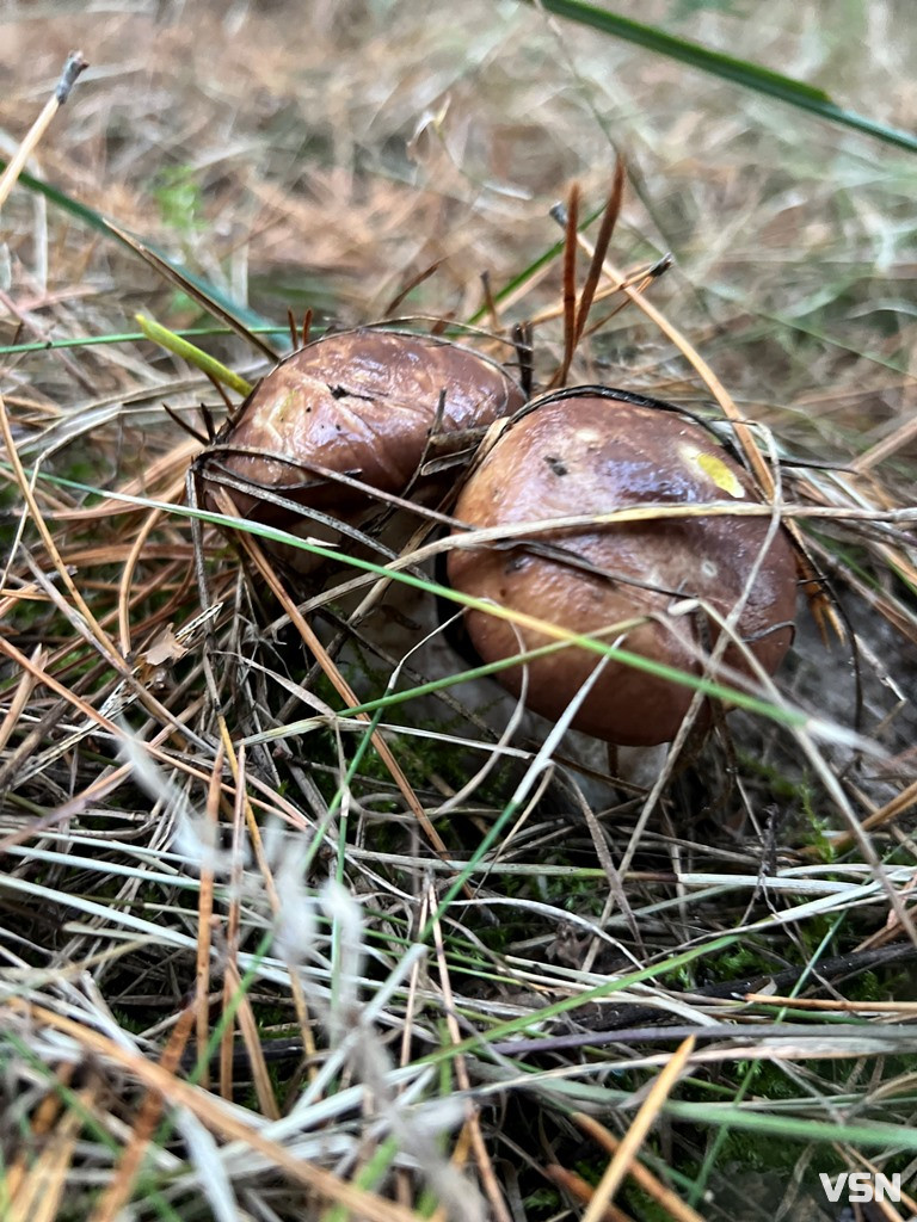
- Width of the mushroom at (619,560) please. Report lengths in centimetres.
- 4.7 centimetres
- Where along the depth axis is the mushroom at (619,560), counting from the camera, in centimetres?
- 12.9 centimetres
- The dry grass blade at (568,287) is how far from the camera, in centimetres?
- 15.8 centimetres
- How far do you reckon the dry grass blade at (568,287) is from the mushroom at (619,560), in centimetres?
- 5.2 centimetres
